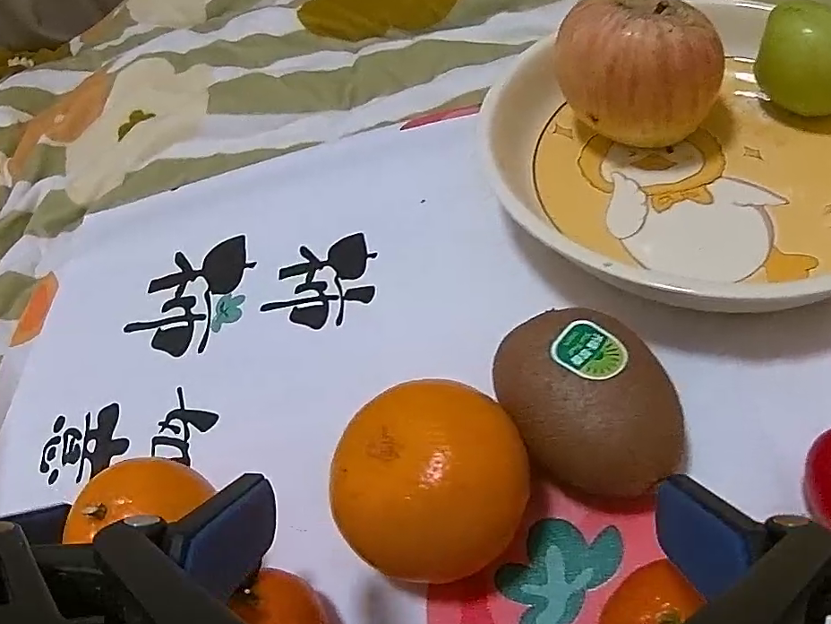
Q1. Give the 3D distance separating the kiwi at pixel <592, 402> and the cream plate at pixel <766, 212>. No need to be exact.
A1. Approximately 13 centimeters.

Q2. I'm about to grab the kiwi at pixel <592, 402>. How wide is it? No need to be exact.
A2. It's about 5 centimeters across.

Q3. Is the kiwi at pixel <592, 402> farther from the camera than the cream plate at pixel <766, 212>, or is it the other way around?
A3. The cream plate, by depth.

